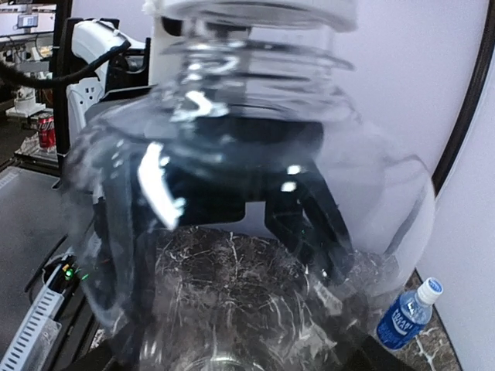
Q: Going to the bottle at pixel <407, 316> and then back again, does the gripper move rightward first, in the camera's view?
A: yes
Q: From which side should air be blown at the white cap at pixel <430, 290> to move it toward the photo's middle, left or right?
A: right
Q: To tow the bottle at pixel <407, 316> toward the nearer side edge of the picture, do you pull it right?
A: yes
